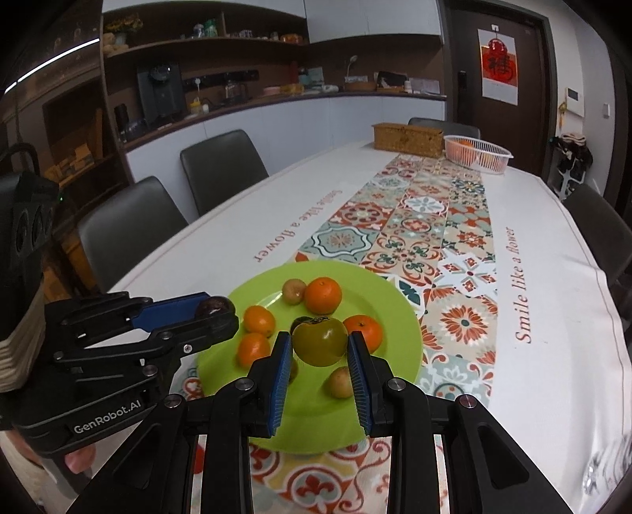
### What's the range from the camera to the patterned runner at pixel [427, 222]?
~39.3 centimetres

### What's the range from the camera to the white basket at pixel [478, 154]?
~60.1 centimetres

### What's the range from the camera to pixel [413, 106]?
~132.9 centimetres

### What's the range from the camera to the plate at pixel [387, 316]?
~23.5 centimetres

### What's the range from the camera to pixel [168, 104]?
~89.8 centimetres

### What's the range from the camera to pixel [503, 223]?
~37.3 centimetres

